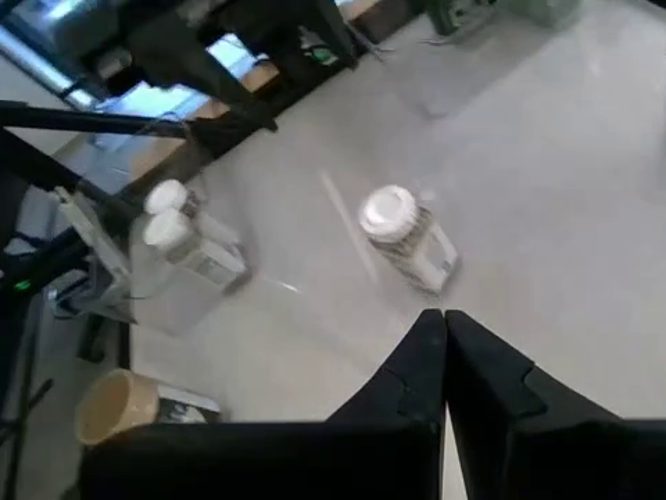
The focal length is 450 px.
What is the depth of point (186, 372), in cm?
48.9
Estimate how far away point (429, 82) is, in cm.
56.9
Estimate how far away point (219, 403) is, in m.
0.449
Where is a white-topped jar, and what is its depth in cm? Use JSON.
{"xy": [401, 228], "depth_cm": 32.7}
